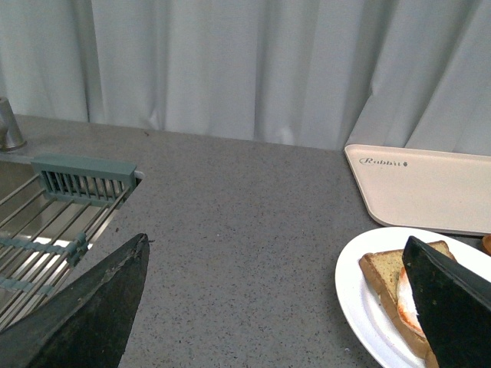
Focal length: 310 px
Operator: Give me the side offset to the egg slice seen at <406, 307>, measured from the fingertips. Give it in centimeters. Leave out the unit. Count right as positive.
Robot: 15.6
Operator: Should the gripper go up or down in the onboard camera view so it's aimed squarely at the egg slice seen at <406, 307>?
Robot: down
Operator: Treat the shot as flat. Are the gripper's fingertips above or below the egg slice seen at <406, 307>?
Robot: above
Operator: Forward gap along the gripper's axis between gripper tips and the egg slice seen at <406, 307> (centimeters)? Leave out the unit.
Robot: 13.0
